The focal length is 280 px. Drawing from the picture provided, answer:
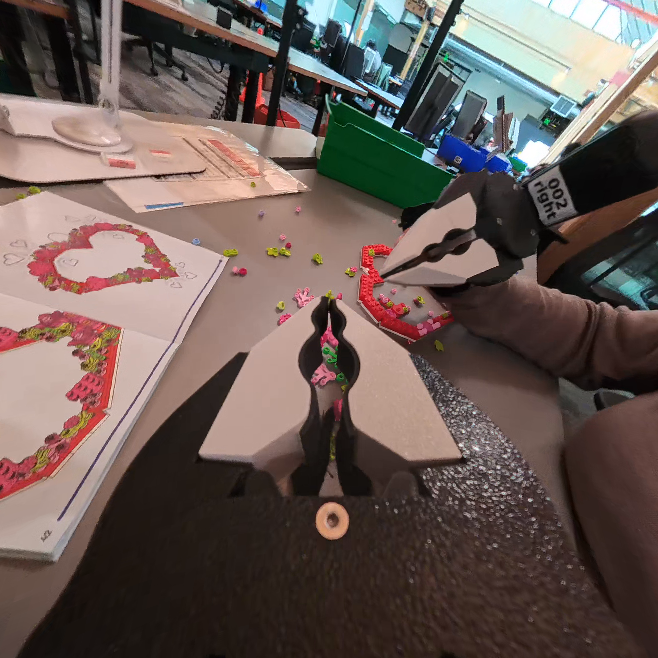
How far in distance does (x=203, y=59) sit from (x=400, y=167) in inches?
225.09

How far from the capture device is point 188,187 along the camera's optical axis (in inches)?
13.93

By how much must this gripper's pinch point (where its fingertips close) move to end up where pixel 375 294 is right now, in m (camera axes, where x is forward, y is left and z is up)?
(0.211, -0.061, 0.031)

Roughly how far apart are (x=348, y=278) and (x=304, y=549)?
0.335m

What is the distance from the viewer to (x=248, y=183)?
0.422 metres

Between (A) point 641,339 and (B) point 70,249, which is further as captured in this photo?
(A) point 641,339

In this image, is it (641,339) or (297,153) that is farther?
(297,153)

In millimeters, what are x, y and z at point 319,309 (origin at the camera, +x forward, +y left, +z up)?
(124, 4, 9)

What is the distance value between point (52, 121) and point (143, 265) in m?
0.242

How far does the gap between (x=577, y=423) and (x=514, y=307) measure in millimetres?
170

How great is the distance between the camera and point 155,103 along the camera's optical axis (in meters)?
2.487

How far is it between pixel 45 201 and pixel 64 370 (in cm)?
18.5

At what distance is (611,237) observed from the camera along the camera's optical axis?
1206mm

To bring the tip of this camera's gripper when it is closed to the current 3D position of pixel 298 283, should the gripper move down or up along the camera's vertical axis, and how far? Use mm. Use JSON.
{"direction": "up", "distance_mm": 37}

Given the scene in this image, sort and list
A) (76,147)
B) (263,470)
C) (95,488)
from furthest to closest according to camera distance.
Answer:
(76,147), (95,488), (263,470)

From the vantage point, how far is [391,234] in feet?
1.687

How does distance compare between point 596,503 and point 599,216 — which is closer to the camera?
point 596,503

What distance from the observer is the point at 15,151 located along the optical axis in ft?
0.885

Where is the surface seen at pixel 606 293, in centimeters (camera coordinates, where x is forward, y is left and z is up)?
(88.4, -88.7, 11.2)

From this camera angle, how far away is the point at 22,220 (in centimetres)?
22.2

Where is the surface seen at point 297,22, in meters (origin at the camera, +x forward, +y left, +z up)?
(0.544, 0.061, 0.603)

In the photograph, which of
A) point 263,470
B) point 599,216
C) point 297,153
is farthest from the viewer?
point 599,216

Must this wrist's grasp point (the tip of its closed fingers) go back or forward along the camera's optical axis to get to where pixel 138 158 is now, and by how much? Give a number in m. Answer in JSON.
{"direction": "forward", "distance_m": 0.192}

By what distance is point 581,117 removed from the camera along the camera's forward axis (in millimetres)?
4526

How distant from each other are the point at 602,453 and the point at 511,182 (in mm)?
254

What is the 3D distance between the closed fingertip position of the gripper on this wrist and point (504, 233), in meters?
0.166

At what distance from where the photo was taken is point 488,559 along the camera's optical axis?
0.045 m
